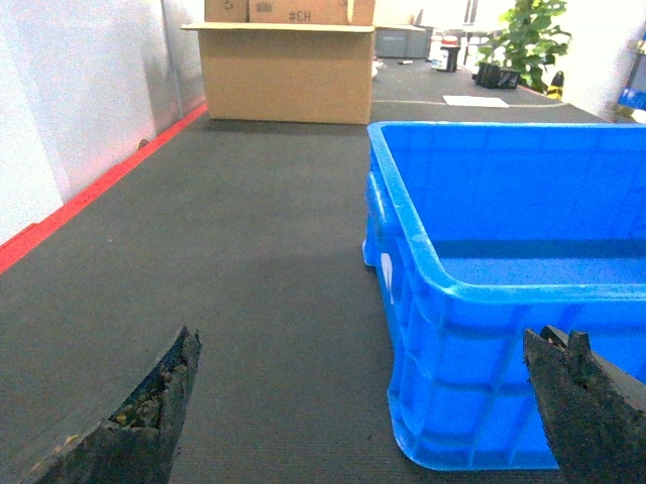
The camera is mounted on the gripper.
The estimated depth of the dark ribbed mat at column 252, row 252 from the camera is 54.4cm.
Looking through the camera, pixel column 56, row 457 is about 6.2cm away.
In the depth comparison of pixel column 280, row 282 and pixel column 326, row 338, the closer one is pixel column 326, row 338.
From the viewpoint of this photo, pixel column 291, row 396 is 34.6cm away.
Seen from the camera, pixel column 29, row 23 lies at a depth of 60.5cm.
